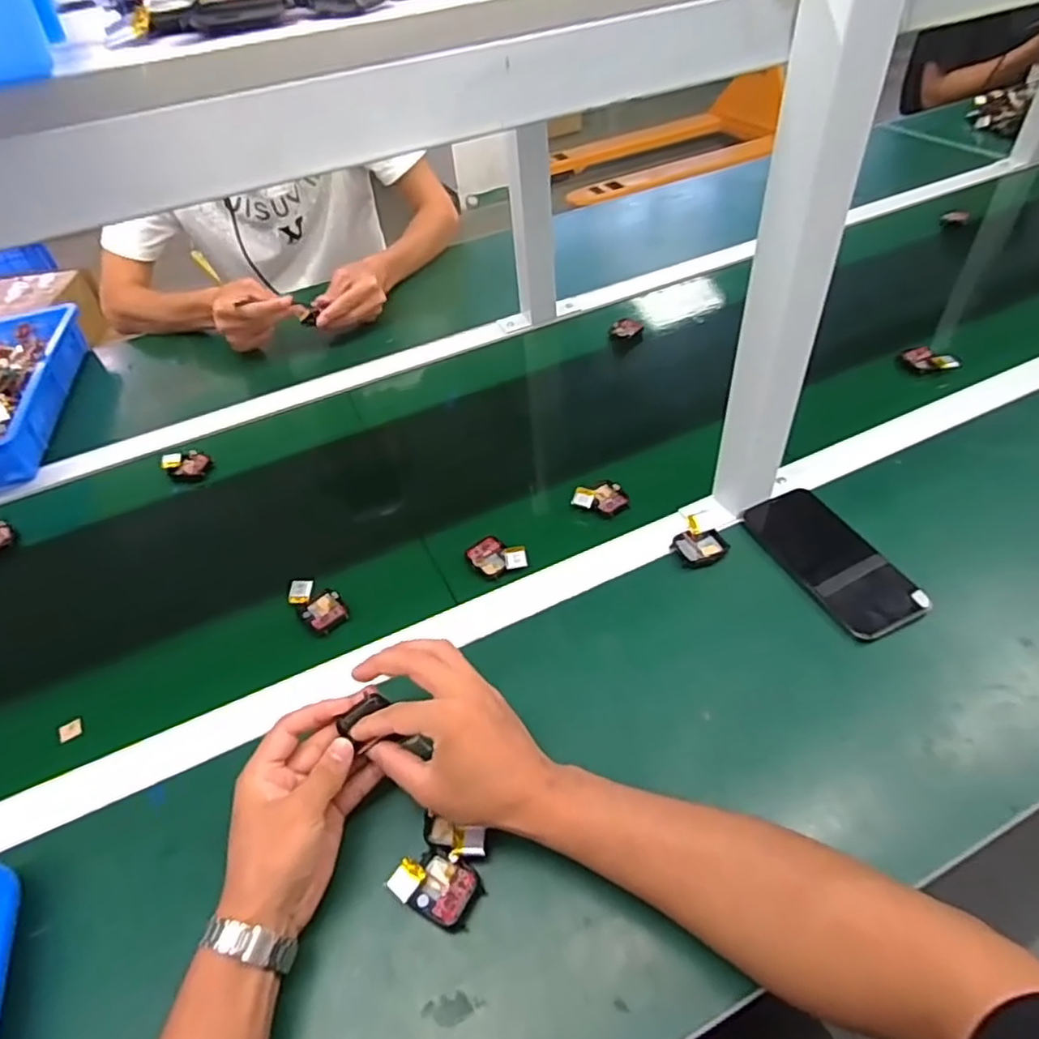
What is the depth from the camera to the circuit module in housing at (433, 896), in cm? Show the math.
Opposite edges: (399, 864), (470, 908)
Actual size across the line of sight ≈ 5.5 cm
Apparent size = √((470 − 399)² + (908 − 864)²) = 84 px
Focal length ≈ 640 px
Depth = focal length × actual size / apparent size = 640 × 5.5 / 84 = 41.9 cm
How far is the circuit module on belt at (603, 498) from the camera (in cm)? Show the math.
Opposite edges: (575, 489), (629, 505)
Actual size across the line of sight ≈ 5.7 cm
Apparent size = √((629 − 575)² + (505 − 489)²) = 56 px
Depth = focal length × actual size / apparent size = 640 × 5.7 / 56 = 65.1 cm
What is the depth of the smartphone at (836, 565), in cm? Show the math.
Opposite edges: (763, 502), (901, 628)
Actual size across the line of sight ≈ 16.7 cm
Apparent size = √((901 − 763)² + (628 − 502)²) = 187 px
Depth = focal length × actual size / apparent size = 640 × 16.7 / 187 = 57.2 cm
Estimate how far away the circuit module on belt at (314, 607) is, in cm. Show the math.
Opposite edges: (293, 580), (330, 632)
Actual size across the line of sight ≈ 5.8 cm
Apparent size = √((330 − 293)² + (632 − 580)²) = 64 px
Depth = focal length × actual size / apparent size = 640 × 5.8 / 64 = 58.0 cm
